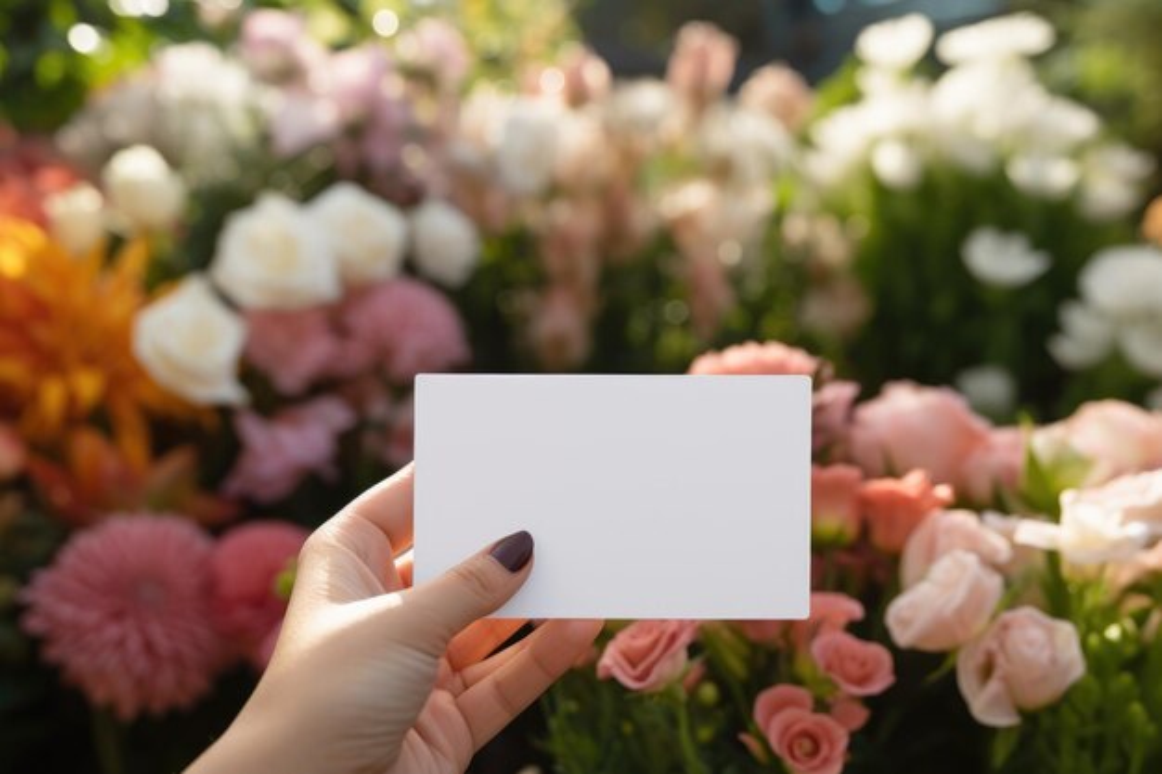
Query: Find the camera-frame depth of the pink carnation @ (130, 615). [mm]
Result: About 1041 mm.
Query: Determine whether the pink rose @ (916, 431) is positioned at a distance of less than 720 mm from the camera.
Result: No.
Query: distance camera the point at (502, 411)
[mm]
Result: About 721 mm.
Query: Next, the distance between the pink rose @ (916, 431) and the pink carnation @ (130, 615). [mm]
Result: About 410 mm.
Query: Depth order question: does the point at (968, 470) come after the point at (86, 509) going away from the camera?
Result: No.
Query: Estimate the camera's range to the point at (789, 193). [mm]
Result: About 1499 mm.
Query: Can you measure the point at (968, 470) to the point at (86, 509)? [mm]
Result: About 491 mm.
